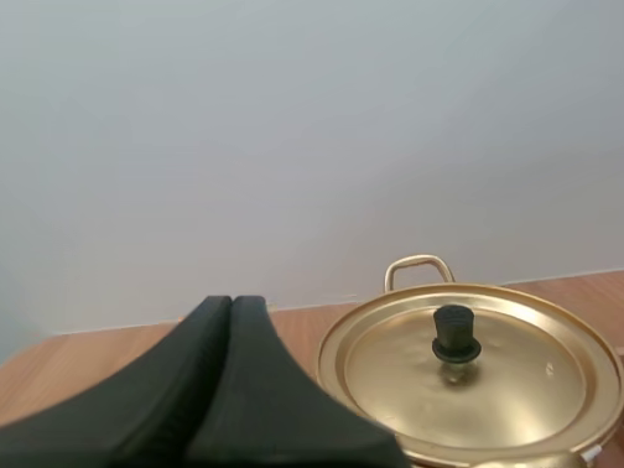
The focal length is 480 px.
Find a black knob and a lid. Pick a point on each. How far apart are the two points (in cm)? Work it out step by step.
Black knob: at (455, 346), depth ≈ 28.1 cm
Lid: at (495, 377), depth ≈ 26.5 cm
Gap in the image plane ≈ 2.2 cm
Depth gap = 28.1 - 26.5 = 1.6 cm
Distance = √(gap in the image plane² + depth gap²) = √(2.2² + 1.6²) = 2.7 cm
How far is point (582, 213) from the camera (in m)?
0.467
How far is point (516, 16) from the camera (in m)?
0.417
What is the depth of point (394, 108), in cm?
44.8
